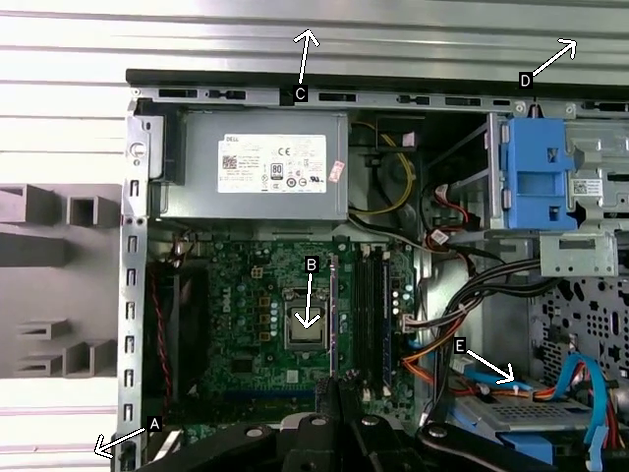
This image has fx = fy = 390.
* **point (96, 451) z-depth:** 41.2 centimetres
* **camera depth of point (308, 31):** 45.6 centimetres
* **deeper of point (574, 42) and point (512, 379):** point (574, 42)
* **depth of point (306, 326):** 41.4 centimetres
